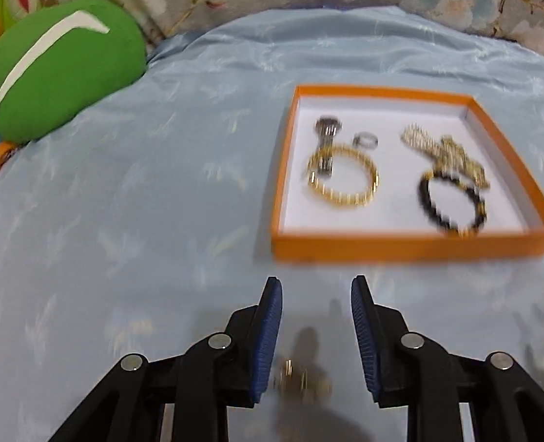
### Which lies at a shorter distance from the camera: the surface at (x=210, y=200) or the surface at (x=435, y=240)? Answer in a sentence.
Weighing the surface at (x=210, y=200) against the surface at (x=435, y=240) for camera distance, the nearer is the surface at (x=435, y=240).

### Report the point-to-point distance between the orange tray at (x=414, y=249) and the surface at (x=406, y=182). Answer in a sentence.
A string stretched from the orange tray at (x=414, y=249) to the surface at (x=406, y=182) would measure 85 millimetres.

### depth from camera for the orange tray at (x=414, y=249)
Answer in a sentence.
From the lens, the orange tray at (x=414, y=249) is about 164 millimetres away.

### Tell me how far into the scene the surface at (x=534, y=385) sits, measured from the camera. Answer in a sentence.
Along the camera's viewing axis, the surface at (x=534, y=385) is 44 millimetres out.

### Please compute the straight-line distance between the surface at (x=520, y=222) and the surface at (x=435, y=240). Answer in a sentence.
Going straight from the surface at (x=520, y=222) to the surface at (x=435, y=240) covers 112 millimetres.

### Guess how far the surface at (x=406, y=182) is from the lens. Answer in a sentence.
In this image, the depth of the surface at (x=406, y=182) is roughly 228 millimetres.

